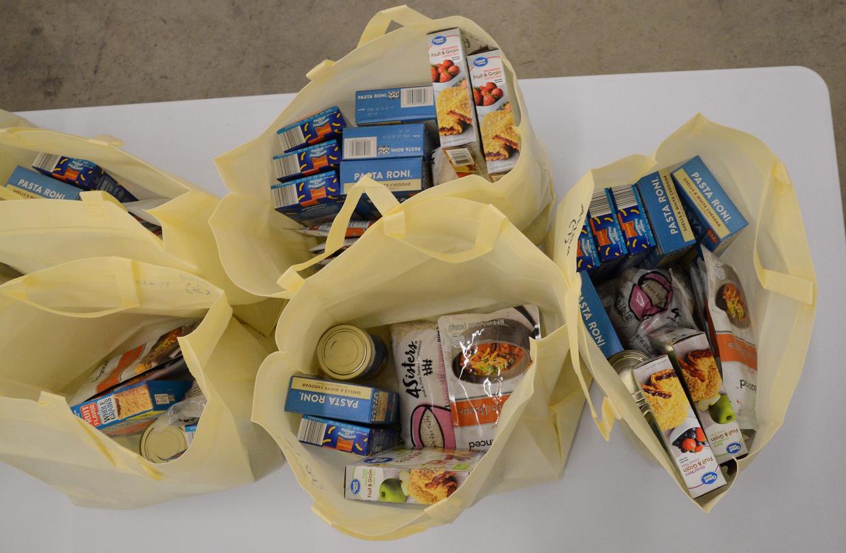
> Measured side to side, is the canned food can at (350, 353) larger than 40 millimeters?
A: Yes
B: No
A: Yes
